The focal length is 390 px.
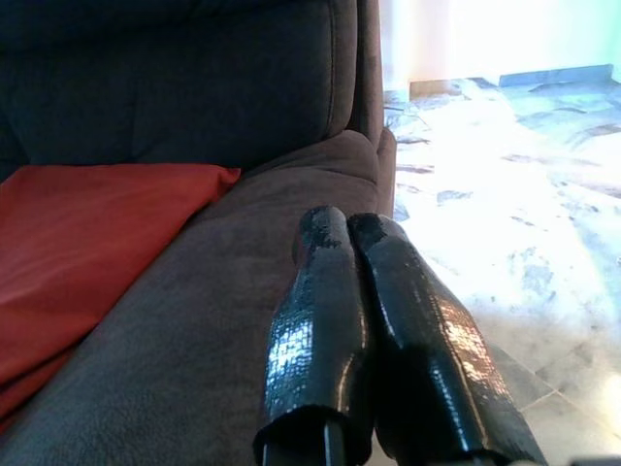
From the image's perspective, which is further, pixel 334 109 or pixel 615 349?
pixel 615 349

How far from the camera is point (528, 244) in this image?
1109mm

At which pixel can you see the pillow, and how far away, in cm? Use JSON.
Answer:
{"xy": [88, 234], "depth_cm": 39.5}

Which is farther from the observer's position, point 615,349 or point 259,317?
point 615,349

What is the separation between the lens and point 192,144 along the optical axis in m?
0.538

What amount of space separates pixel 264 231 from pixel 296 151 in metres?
0.200

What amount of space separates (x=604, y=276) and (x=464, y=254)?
330 millimetres

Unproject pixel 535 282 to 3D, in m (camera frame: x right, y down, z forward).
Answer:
(0.571, 0.140, 0.981)

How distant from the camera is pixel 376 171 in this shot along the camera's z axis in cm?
54.4

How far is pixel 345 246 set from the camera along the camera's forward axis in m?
0.071

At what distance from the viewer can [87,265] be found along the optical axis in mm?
360

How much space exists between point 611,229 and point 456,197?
448 mm

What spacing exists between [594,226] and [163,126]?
3.927 feet

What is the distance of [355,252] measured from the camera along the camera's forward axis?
0.239ft

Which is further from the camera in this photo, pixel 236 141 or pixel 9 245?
pixel 236 141

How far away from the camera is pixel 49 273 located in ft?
1.130

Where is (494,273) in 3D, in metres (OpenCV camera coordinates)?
(0.492, 0.121, 1.032)

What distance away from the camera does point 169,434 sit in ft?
0.675
